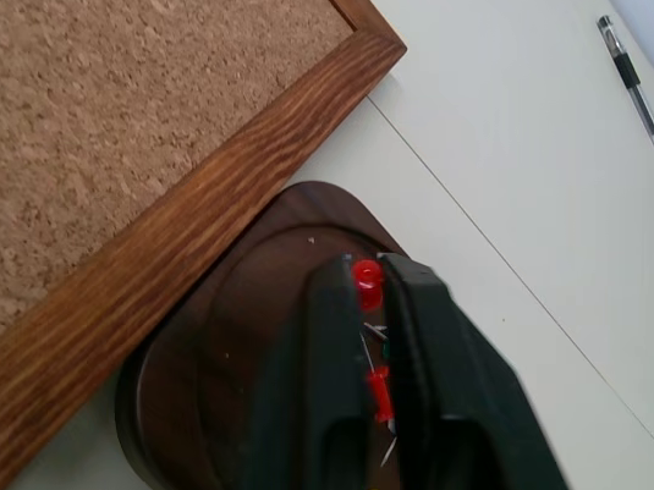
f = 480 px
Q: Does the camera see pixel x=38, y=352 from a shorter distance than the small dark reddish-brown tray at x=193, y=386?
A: yes
